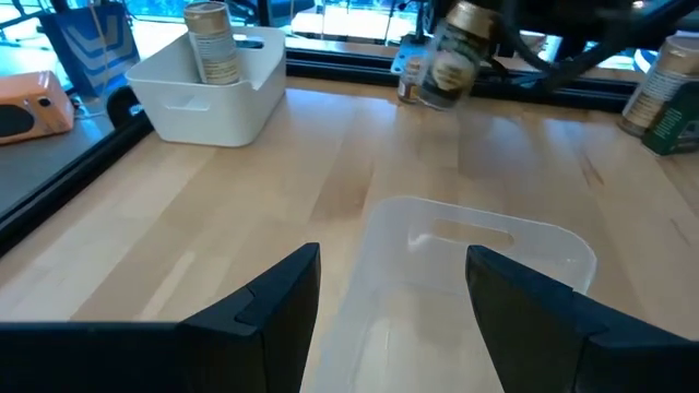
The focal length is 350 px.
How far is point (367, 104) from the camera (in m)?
0.508
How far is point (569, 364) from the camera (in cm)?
6.1
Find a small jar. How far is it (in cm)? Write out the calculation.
Pixel: (409, 83)
Edge pixels: (407, 103), (410, 58)
Size in pixels = √((410 - 407)² + (103 - 58)²) = 45 px
Real size ≈ 6.1 cm
Distance = focal length · real size / size in pixels = 350 · 6.1 / 45 = 47.4 cm
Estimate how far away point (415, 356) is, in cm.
24.4
